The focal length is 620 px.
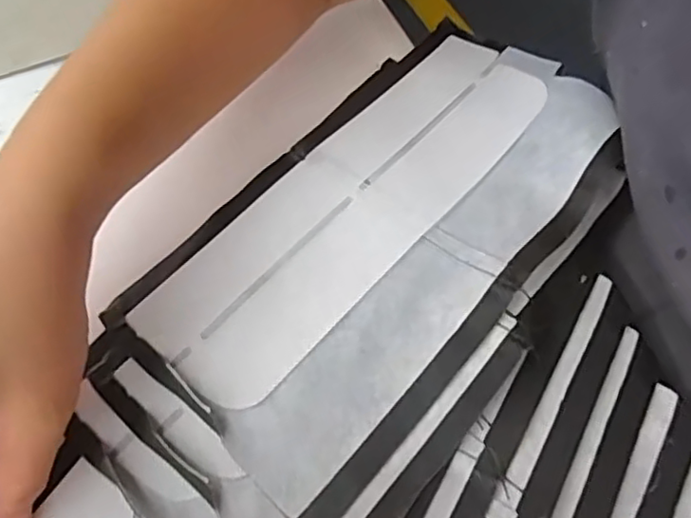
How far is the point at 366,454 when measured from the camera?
22.2 centimetres

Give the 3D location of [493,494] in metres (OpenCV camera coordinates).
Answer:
(0.049, 0.078, 0.216)

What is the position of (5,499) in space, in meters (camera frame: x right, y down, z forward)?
(-0.108, 0.076, 0.196)

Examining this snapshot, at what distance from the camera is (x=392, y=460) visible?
0.221m

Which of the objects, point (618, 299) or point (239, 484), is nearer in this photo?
point (239, 484)

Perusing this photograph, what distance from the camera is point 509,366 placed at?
0.233 metres

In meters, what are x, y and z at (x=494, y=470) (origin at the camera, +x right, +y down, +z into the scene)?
(0.050, 0.071, 0.219)

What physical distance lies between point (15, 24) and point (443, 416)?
1.099 ft

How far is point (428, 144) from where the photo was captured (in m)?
0.297

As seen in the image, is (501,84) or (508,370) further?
(501,84)

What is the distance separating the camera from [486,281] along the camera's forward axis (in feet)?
0.817

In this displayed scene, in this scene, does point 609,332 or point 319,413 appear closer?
point 319,413

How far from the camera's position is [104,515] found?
21.9cm

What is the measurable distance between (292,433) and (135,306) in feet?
0.281

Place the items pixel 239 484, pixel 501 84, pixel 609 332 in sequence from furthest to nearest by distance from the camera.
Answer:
pixel 501 84 → pixel 609 332 → pixel 239 484

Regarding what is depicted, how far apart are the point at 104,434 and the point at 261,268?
8.8 centimetres

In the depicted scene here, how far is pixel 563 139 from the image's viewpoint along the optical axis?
285 mm

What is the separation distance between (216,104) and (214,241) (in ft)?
0.196

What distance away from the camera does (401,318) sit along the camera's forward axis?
24.6 centimetres

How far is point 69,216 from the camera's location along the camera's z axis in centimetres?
19.4

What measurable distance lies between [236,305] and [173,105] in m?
0.083

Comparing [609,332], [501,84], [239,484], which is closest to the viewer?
[239,484]
